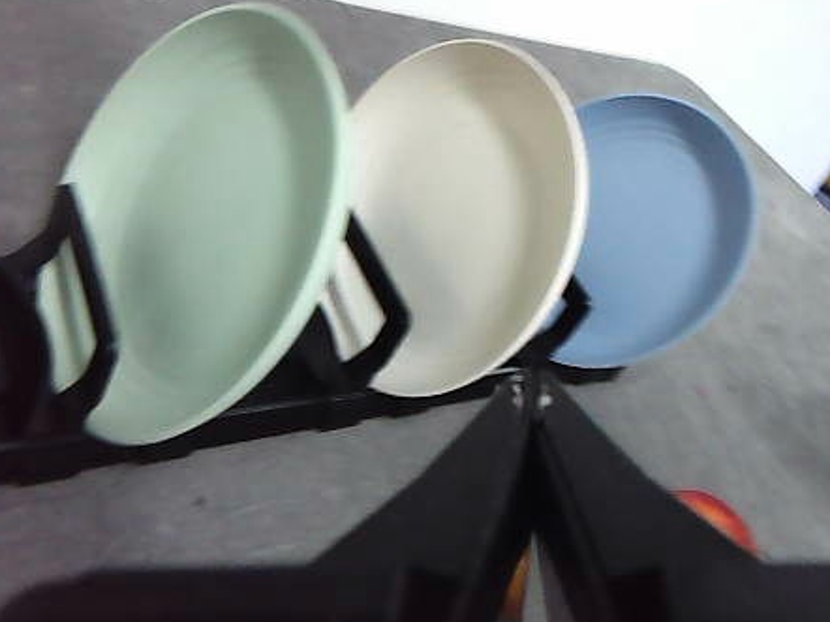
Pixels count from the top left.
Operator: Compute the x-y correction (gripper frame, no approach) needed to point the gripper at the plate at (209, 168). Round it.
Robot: 6 inches left and 2 inches down
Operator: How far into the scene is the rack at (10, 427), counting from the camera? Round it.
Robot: 14 inches
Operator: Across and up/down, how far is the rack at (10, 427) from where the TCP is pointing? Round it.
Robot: 9 inches left and 5 inches down
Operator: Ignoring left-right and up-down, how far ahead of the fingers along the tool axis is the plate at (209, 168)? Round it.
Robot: 11 inches
